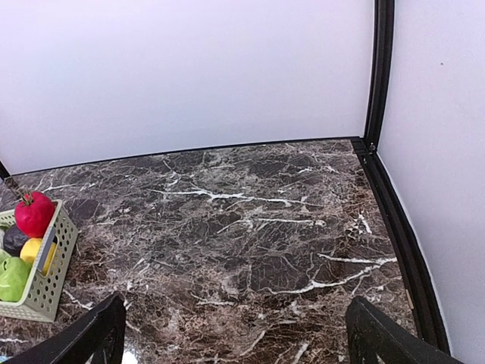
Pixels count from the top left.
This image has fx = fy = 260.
> How far ahead, along the approach direction, is the basket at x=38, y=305 from the gripper fingers in centimeters? Just the number.
10.7
> Determine the lateral and vertical displacement of the end effector required to align it with the basket in the end effector's frame. In centimeters, please.
28.9 to the left, 19.2 down
> Which way, and how far, should the hand shift sideways to be centered on the yellow fruit in centimeters?
33.6 to the left
> How far in the gripper's pointing direction does the yellow fruit lie beyond the fingertips in centimeters? Just the number.
17.7
